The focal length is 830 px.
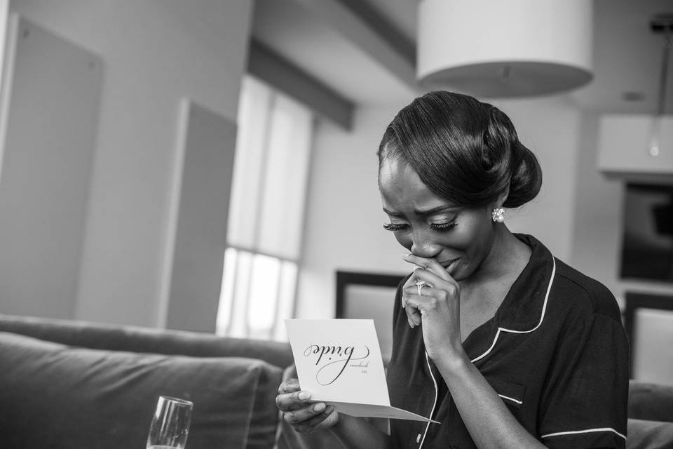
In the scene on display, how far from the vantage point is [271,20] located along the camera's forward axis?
6199 millimetres

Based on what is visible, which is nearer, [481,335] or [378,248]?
[481,335]

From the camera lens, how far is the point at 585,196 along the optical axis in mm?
7789

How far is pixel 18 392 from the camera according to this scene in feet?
7.19

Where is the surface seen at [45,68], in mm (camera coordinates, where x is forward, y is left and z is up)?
(3521, 1232, 661)

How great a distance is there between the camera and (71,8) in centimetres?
373

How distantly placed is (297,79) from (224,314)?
2.23 m

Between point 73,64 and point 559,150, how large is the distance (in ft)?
17.6

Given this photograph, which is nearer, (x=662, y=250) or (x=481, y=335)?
(x=481, y=335)

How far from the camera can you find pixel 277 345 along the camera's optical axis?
242cm

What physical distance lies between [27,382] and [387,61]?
17.3 feet

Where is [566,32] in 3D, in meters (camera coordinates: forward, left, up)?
(3.34, -0.93, 0.77)

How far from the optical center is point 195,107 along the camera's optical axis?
179 inches

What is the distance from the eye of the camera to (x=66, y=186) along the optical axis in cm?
365

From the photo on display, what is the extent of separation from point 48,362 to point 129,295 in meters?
1.97

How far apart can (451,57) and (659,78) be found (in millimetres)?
4021

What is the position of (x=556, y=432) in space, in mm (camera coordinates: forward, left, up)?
(1257, -333, -315)

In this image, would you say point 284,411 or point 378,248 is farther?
point 378,248

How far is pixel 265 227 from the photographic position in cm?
761

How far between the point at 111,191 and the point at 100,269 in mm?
376

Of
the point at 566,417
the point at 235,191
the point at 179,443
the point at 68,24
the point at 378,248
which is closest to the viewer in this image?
the point at 566,417

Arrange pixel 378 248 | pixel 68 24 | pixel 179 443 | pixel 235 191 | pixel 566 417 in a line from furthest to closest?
pixel 378 248
pixel 235 191
pixel 68 24
pixel 179 443
pixel 566 417

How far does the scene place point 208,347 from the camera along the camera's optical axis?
8.09 ft
